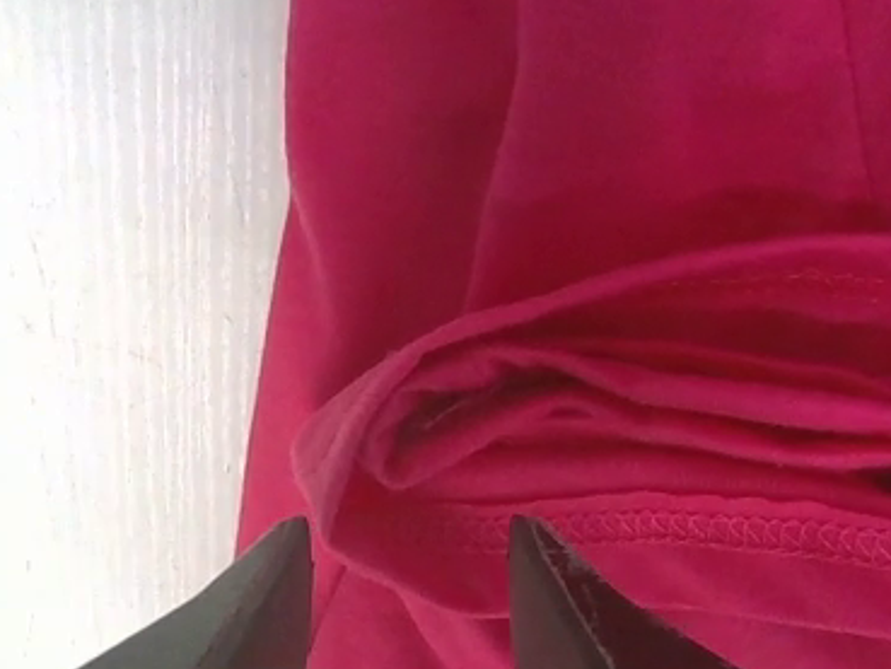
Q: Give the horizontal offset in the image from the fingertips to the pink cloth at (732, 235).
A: 5.2 centimetres to the right.
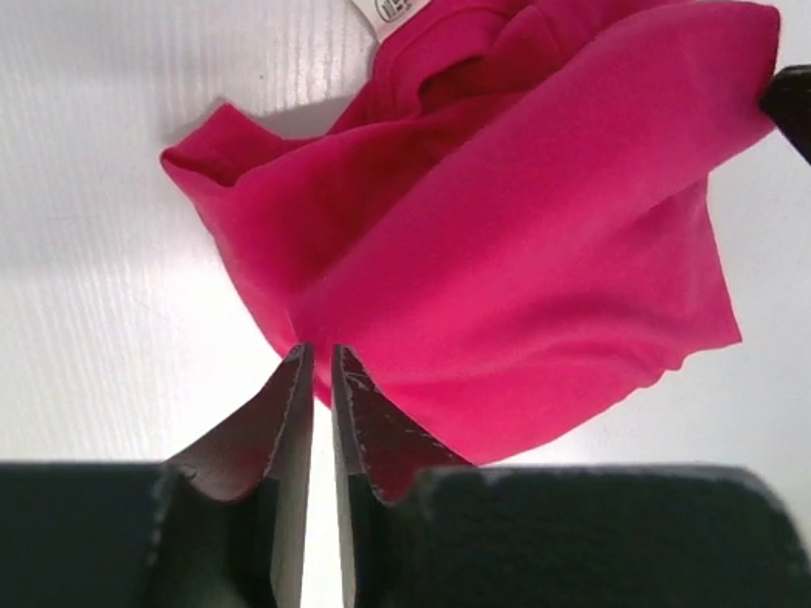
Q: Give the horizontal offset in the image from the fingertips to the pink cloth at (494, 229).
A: 4.9 centimetres to the right.
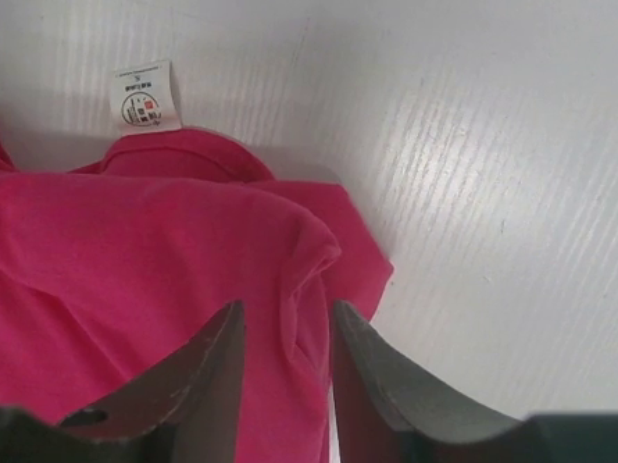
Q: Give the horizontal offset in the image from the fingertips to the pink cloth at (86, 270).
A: 6.8 centimetres to the left.
